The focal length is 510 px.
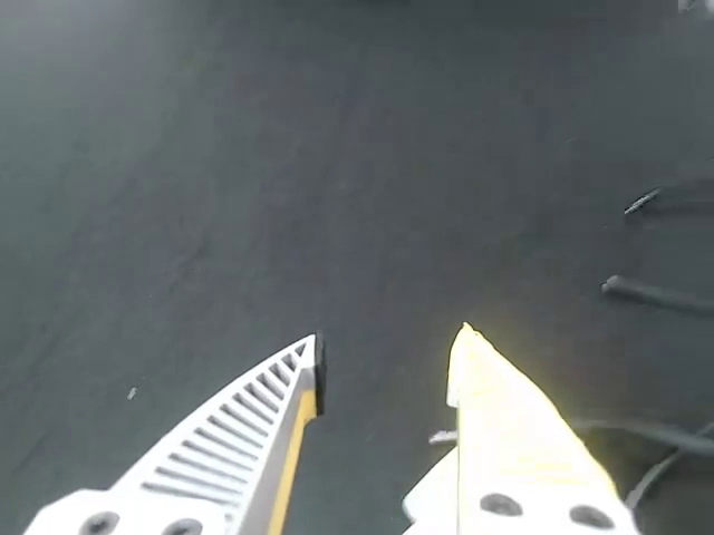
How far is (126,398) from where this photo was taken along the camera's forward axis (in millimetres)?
221

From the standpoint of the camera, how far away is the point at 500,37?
0.364m

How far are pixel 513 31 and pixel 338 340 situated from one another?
0.273 metres

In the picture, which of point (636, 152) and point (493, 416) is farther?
point (636, 152)

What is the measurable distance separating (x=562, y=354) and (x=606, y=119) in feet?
0.550

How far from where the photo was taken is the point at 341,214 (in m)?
0.276

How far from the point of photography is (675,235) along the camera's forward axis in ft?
0.872

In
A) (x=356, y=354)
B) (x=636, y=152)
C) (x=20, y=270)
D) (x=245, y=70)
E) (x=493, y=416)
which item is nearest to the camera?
(x=493, y=416)

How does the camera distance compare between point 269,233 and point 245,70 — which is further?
point 245,70

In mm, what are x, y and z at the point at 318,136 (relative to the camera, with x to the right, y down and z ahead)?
(-16, -76, 310)

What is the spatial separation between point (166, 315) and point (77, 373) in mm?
45

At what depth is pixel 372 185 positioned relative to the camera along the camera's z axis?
0.942 ft

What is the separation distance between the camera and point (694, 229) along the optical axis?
268mm

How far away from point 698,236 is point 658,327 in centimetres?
6.4

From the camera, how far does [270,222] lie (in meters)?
0.273

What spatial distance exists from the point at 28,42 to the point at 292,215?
0.841ft

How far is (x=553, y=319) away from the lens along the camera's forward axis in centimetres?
24.0

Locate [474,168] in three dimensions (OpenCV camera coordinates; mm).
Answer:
(75, -54, 294)

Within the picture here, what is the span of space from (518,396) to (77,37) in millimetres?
400

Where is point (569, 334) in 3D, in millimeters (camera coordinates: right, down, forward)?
(104, 34, 236)

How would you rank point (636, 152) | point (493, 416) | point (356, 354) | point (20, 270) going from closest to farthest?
point (493, 416), point (356, 354), point (20, 270), point (636, 152)

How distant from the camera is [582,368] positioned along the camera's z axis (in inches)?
8.93

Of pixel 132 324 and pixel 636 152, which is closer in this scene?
pixel 132 324
